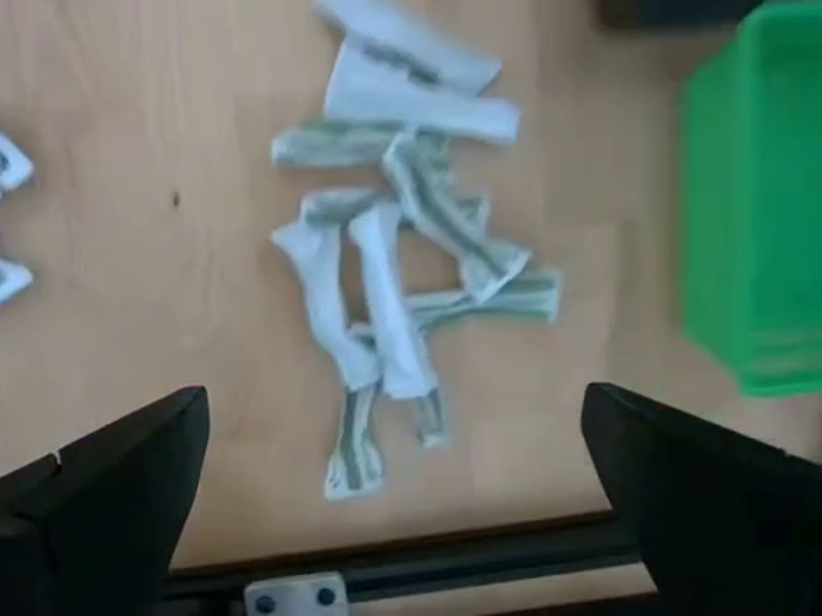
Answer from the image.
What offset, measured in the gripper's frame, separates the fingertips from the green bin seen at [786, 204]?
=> 20.3 cm right; 1.1 cm up; 17.0 cm forward
